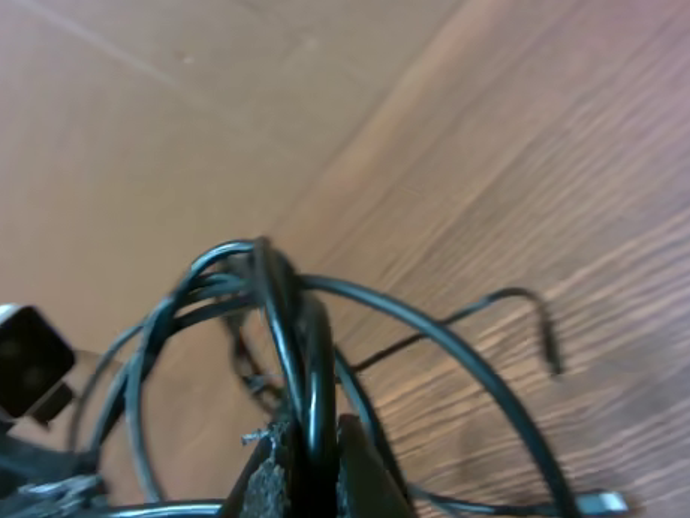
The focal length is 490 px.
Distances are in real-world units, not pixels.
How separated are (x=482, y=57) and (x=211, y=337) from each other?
0.608 meters

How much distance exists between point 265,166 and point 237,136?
0.192ft

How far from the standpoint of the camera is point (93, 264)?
809 millimetres

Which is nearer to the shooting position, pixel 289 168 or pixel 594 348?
pixel 594 348

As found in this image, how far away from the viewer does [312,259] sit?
1.967 feet

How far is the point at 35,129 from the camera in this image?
0.623m

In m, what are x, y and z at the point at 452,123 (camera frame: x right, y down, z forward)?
(0.100, -0.126, 0.454)

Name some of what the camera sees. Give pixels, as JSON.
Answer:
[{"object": "cables", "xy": [294, 313]}]

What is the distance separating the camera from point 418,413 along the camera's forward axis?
1.155 ft

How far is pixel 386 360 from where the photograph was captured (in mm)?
404

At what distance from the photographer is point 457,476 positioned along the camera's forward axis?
0.305 meters

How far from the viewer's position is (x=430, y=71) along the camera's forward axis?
0.528m

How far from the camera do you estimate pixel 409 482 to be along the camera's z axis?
1.095 ft

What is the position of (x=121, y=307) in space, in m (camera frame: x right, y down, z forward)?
(-0.418, 0.091, 0.897)

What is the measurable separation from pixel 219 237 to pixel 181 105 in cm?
23.1

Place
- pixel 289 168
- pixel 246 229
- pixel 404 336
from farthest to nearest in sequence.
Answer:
pixel 246 229 > pixel 289 168 > pixel 404 336

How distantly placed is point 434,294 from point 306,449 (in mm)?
319

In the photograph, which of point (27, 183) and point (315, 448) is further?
point (27, 183)
